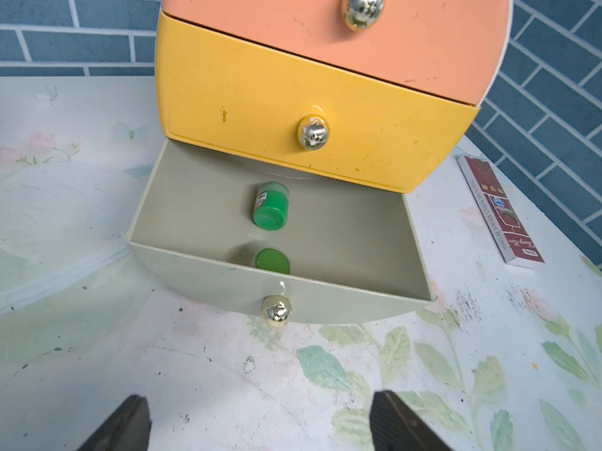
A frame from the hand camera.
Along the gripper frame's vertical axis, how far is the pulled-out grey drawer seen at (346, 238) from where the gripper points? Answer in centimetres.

5.9 centimetres down

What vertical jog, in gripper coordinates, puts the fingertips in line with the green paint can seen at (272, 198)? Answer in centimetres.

2.0 centimetres down

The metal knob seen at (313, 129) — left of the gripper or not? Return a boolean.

false

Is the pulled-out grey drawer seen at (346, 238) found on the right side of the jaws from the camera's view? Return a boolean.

true

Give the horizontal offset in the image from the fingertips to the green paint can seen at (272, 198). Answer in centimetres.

1.1 centimetres to the right

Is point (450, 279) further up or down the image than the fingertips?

up

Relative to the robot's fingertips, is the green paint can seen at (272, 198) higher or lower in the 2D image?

higher

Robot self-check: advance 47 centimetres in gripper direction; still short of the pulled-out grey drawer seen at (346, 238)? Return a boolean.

false

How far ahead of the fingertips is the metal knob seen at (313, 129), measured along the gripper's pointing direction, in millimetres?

152 millimetres

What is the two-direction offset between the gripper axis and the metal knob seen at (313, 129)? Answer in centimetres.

3.7 centimetres to the right / 5.1 centimetres up

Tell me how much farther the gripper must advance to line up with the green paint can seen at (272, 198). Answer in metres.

0.209 metres

